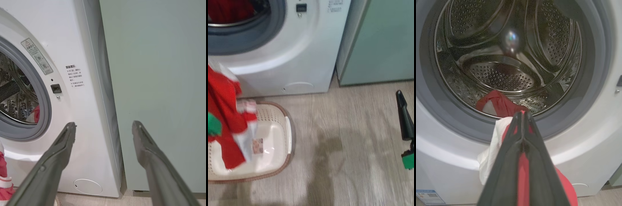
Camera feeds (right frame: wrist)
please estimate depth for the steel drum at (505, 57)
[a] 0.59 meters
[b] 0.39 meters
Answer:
a
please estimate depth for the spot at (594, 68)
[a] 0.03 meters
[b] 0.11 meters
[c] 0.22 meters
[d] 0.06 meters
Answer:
c
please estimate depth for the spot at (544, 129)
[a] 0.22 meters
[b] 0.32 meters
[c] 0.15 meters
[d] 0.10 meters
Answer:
b
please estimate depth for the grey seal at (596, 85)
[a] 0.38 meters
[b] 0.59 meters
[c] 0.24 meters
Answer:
c
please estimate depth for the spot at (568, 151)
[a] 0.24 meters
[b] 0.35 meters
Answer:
b
